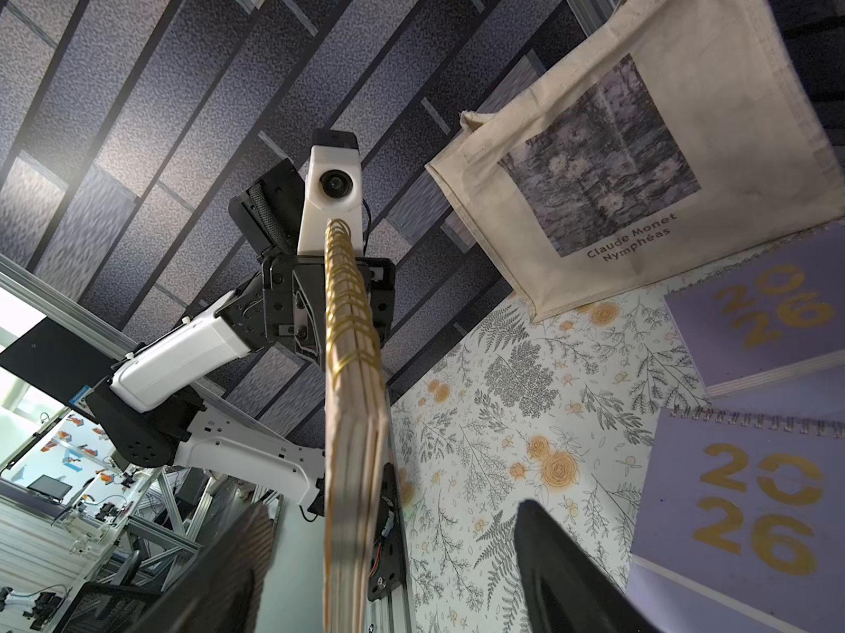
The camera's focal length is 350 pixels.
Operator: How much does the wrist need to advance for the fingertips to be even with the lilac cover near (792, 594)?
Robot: Approx. 7.8 centimetres
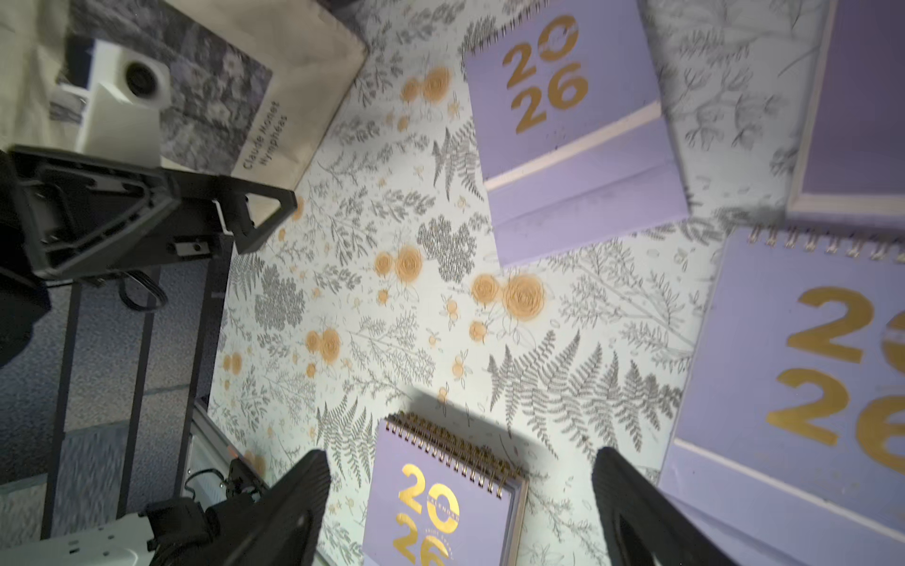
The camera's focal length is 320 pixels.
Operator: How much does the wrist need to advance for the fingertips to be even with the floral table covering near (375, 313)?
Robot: Approx. 27.7 centimetres
